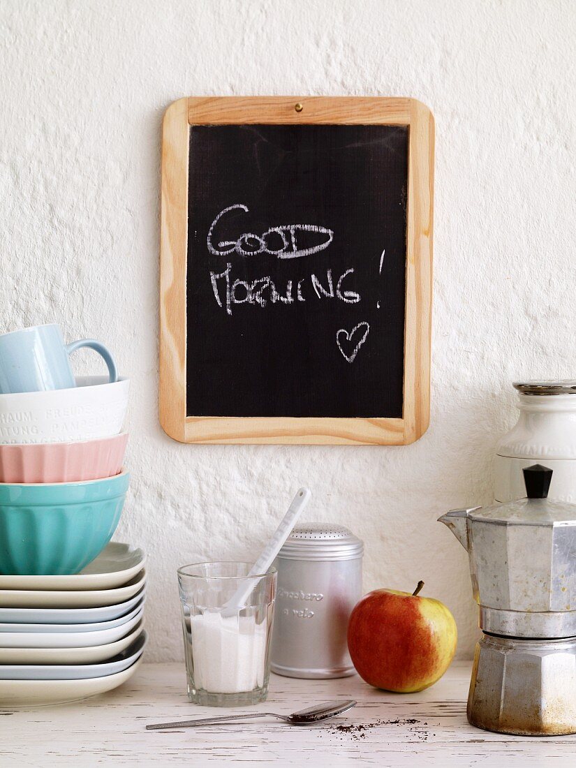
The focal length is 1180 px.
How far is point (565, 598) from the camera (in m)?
0.764
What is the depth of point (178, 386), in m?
0.921
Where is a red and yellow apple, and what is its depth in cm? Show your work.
Pixel: (401, 639)
Edges: (348, 627), (454, 653)
Span in pixels = sqrt((454 - 348)^2 + (653 - 627)^2) = 109 px
Physical span ≈ 7.7 cm
Distance = focal length * physical span / span in pixels = 1180 * 7.7 / 109 = 83.4 cm
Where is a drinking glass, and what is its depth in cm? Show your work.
Pixel: (227, 632)
Edges: (224, 563), (230, 705)
Span in pixels = sqrt((230 - 224)^2 + (705 - 563)^2) = 142 px
Physical span ≈ 9.8 cm
Distance = focal length * physical span / span in pixels = 1180 * 9.8 / 142 = 81.4 cm
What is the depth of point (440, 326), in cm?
92.9
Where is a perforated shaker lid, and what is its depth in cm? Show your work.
Pixel: (322, 543)
Edges: (284, 544), (362, 543)
Span in pixels = sqrt((362 - 284)^2 + (544 - 543)^2) = 78 px
Physical span ≈ 5.8 cm
Distance = focal length * physical span / span in pixels = 1180 * 5.8 / 78 = 87.7 cm
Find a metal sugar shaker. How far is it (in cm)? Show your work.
Pixel: (316, 601)
Edges: (306, 676), (325, 524)
Span in pixels = sqrt((325 - 306)^2 + (676 - 524)^2) = 153 px
Physical span ≈ 11.4 cm
Distance = focal length * physical span / span in pixels = 1180 * 11.4 / 153 = 87.9 cm
